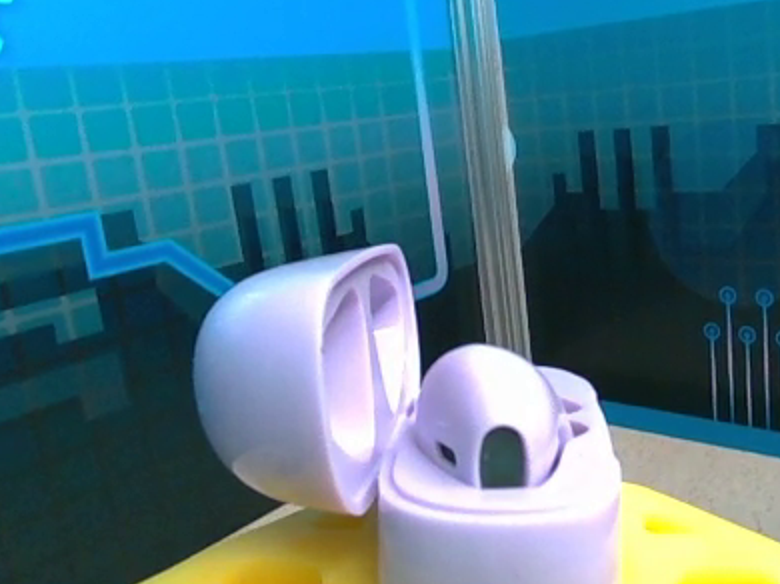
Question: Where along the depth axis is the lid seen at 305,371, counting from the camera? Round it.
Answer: 6 cm.

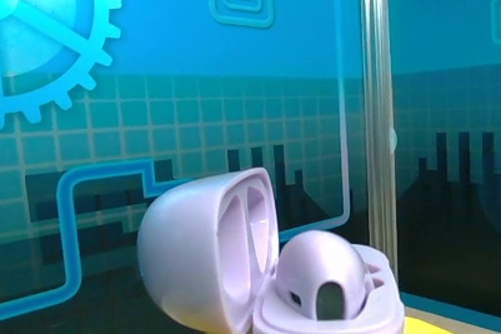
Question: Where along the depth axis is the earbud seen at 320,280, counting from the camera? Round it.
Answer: 6 cm.

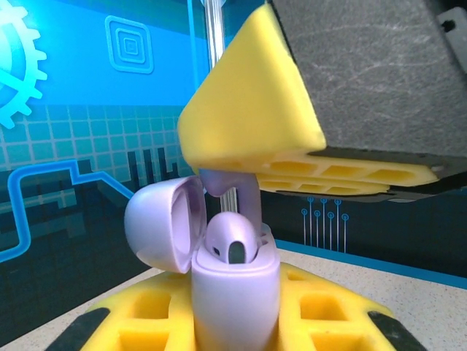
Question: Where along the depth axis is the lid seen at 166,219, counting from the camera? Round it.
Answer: 6 cm.

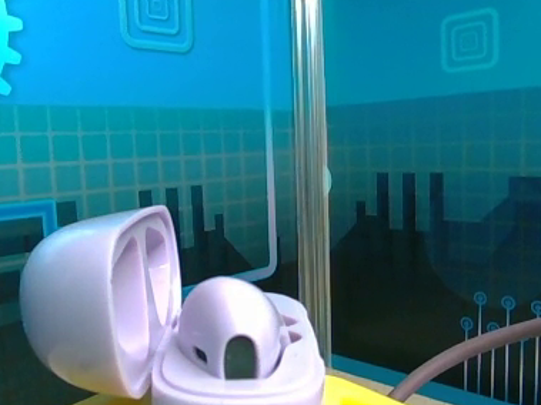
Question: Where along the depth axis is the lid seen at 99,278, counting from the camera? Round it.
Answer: 7 cm.

